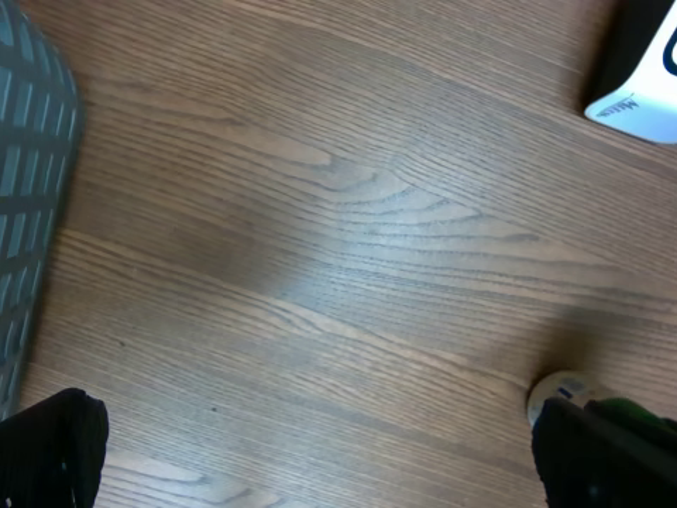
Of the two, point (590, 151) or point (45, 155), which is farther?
point (590, 151)

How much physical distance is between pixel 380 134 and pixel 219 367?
0.745 feet

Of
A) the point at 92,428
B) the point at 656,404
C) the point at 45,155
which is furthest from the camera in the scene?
the point at 656,404

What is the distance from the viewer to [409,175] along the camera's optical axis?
37.1cm

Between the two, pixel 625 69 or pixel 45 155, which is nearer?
pixel 45 155

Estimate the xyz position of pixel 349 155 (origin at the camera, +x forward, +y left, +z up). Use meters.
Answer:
(0.363, -0.008, 0.077)

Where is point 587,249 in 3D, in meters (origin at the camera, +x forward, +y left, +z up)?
(0.399, -0.211, 0.004)

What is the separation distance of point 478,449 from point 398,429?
0.076m

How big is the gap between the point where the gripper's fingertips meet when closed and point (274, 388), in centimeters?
29.5

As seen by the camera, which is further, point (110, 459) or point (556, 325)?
point (556, 325)

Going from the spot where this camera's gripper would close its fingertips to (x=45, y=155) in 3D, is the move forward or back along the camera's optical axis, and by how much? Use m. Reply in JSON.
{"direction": "forward", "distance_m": 0.168}

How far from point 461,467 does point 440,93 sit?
0.319 metres

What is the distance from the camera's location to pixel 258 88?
34.8 cm

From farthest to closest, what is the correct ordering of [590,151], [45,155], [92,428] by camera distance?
1. [590,151]
2. [45,155]
3. [92,428]

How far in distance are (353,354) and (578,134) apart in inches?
10.27

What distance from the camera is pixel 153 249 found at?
13.77 inches

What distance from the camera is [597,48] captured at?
0.381m

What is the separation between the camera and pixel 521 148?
38.1cm

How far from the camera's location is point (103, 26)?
12.92 inches

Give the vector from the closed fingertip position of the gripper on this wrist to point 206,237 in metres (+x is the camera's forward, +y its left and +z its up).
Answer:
(0.260, 0.098, 0.047)

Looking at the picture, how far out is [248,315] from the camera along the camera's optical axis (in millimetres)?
366

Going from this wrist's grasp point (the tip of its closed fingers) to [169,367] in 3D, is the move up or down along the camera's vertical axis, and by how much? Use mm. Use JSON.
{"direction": "down", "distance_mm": 58}

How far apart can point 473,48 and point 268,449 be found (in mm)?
367

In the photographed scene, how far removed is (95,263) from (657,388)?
0.495 metres

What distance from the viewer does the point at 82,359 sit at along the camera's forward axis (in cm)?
35.1

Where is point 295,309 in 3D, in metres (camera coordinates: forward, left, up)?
(0.370, 0.035, -0.045)

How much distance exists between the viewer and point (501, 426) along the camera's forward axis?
0.407 meters
